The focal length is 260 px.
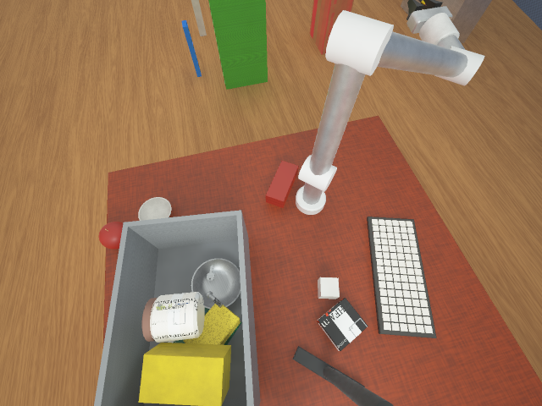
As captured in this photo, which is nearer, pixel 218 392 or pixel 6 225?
pixel 218 392

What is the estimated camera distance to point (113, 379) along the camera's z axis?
461mm

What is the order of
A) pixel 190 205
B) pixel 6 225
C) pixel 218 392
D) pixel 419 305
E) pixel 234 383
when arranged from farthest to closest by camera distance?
1. pixel 6 225
2. pixel 190 205
3. pixel 419 305
4. pixel 234 383
5. pixel 218 392

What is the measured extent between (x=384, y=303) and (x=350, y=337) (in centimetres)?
12.0

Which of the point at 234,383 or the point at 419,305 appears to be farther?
the point at 419,305

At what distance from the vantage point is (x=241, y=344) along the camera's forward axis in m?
0.607

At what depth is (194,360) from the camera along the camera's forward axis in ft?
1.472

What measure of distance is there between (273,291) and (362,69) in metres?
0.524

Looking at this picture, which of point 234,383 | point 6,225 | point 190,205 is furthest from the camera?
point 6,225

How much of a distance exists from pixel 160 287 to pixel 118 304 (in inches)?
6.70

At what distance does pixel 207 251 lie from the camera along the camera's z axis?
709mm

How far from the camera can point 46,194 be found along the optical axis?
1646 mm

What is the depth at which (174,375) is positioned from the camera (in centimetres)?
44.6

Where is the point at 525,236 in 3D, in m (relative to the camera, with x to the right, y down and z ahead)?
(1.461, 0.192, 1.485)

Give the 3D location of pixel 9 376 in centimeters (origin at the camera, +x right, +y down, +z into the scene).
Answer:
(-121.8, 81.1, 120.6)

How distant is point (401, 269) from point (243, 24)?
174.0 centimetres

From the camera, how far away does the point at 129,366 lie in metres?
0.518

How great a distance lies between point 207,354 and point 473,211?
174.5 cm

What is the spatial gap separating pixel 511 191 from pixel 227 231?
1.888 m

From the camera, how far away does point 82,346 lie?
49.59 inches

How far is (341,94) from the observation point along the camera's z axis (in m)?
0.425

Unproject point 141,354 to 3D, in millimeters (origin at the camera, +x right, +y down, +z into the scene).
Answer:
(-283, 334, 568)
